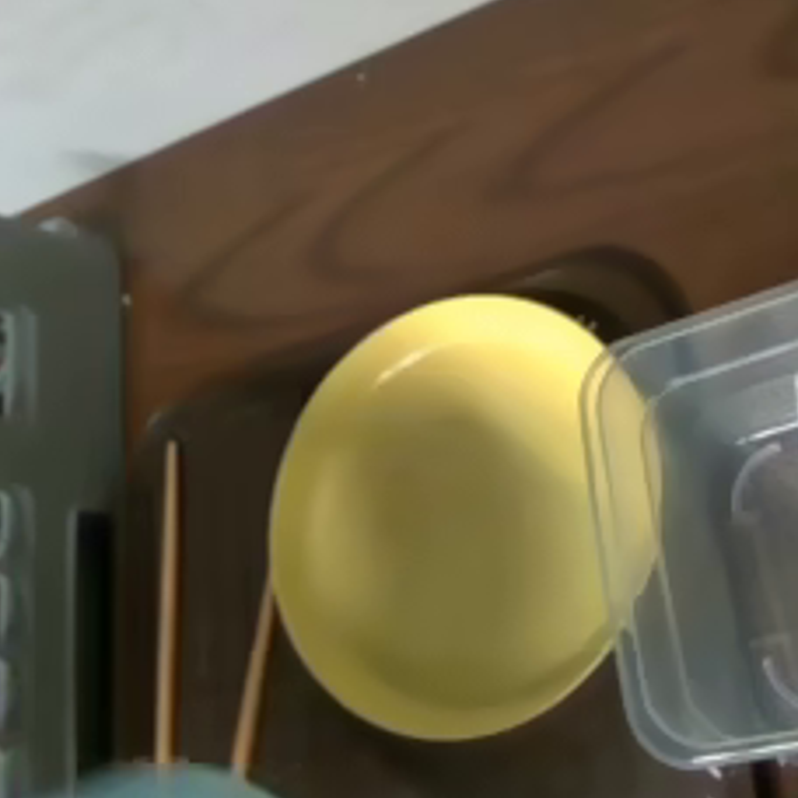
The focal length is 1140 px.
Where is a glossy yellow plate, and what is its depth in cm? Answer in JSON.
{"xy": [442, 610], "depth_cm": 48.4}
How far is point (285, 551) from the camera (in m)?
0.516
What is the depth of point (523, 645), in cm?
46.2
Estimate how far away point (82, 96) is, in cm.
60.2
